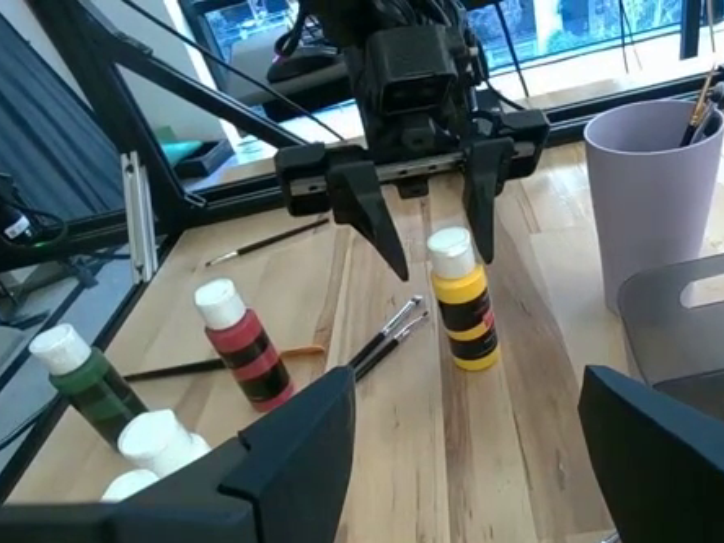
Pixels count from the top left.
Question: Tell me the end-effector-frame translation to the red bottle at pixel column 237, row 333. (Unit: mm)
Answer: Measured from the fingertips in the gripper's frame, the red bottle at pixel column 237, row 333 lies 131 millimeters left, 86 millimeters down and 208 millimeters forward.

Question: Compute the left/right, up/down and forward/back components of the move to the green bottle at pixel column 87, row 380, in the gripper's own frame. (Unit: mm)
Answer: Measured from the fingertips in the end effector's frame, the green bottle at pixel column 87, row 380 lies 229 millimeters left, 115 millimeters down and 199 millimeters forward.

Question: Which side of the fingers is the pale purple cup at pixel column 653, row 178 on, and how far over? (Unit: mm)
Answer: That's 111 millimeters right.

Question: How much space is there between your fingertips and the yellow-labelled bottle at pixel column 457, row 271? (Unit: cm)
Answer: The fingertips are 20.8 centimeters from the yellow-labelled bottle at pixel column 457, row 271.

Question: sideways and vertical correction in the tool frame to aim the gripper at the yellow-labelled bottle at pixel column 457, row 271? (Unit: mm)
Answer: The alignment correction needed for the yellow-labelled bottle at pixel column 457, row 271 in the tool frame is 8 millimeters right and 43 millimeters down.

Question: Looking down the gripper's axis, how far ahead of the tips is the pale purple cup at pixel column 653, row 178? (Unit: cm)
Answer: Around 19.2 centimeters to go.

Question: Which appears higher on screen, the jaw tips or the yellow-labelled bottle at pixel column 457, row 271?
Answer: In the image, the yellow-labelled bottle at pixel column 457, row 271 appears higher than the jaw tips.

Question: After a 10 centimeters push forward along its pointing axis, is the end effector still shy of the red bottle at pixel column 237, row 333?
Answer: Yes

